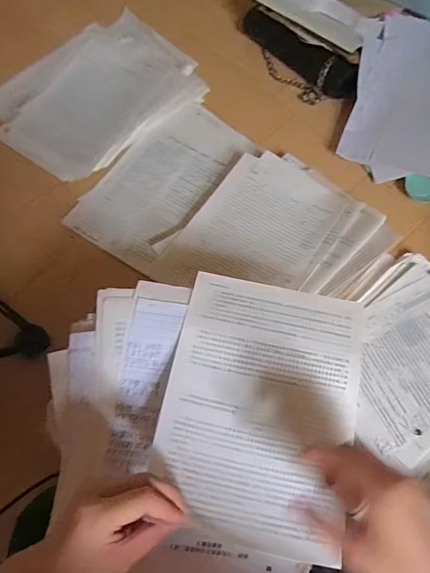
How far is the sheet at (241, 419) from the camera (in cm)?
37.6
